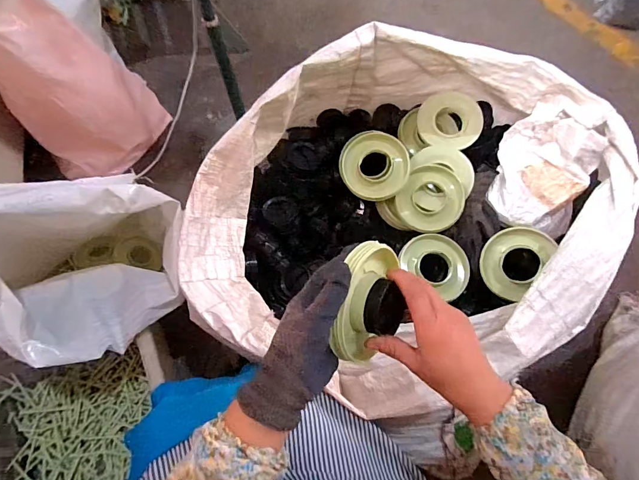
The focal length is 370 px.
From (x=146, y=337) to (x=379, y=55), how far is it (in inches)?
27.07

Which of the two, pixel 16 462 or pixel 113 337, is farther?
pixel 16 462

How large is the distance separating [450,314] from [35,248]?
41.13 inches

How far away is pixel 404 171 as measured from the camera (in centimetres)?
72.2

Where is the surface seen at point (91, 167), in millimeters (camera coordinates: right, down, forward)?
(-761, -244, 1282)

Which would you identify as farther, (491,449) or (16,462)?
(16,462)

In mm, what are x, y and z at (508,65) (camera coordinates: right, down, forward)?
(319, -293, 604)

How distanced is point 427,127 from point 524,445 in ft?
2.044

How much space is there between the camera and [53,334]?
28.50 inches

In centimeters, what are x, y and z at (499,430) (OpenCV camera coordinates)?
(16.0, 16.8, 32.1)

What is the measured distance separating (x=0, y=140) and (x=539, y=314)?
1.428 metres

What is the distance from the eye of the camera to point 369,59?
0.668 metres

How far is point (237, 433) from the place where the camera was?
0.321 m

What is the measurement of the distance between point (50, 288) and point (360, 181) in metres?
0.677

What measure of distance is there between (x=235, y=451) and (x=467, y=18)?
2026 millimetres

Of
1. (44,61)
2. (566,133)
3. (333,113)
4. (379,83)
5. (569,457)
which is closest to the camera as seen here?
(569,457)

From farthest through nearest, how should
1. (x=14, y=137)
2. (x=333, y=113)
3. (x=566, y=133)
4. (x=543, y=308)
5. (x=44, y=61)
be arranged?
(x=14, y=137)
(x=44, y=61)
(x=333, y=113)
(x=566, y=133)
(x=543, y=308)

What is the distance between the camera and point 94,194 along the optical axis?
635 millimetres

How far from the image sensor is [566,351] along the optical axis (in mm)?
992

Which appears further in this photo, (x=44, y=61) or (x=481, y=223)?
(x=44, y=61)

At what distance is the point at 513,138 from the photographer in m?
0.681

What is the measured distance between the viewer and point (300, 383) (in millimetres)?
331

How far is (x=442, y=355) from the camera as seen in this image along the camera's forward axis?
34.3 centimetres
